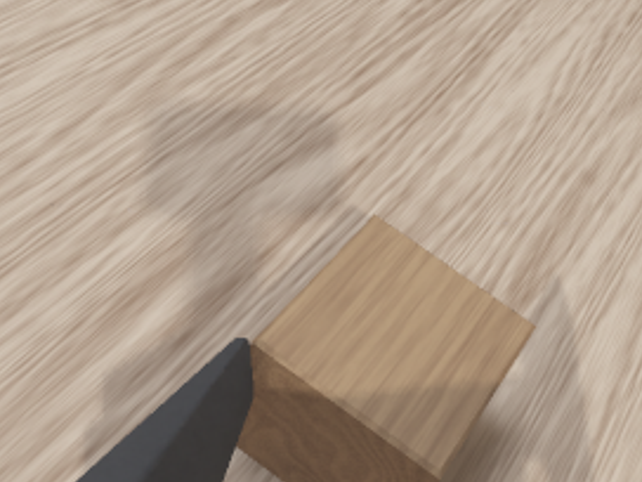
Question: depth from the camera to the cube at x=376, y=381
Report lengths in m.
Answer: Approx. 0.155 metres

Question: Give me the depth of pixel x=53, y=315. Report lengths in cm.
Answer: Approx. 19.6 centimetres

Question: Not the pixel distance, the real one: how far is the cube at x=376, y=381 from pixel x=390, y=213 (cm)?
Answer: Approx. 8.6 centimetres

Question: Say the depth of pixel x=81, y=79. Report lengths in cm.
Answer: Approx. 23.9 centimetres

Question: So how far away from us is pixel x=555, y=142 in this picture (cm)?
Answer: Approx. 26.7 centimetres

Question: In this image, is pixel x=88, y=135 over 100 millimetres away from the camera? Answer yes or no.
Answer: Yes

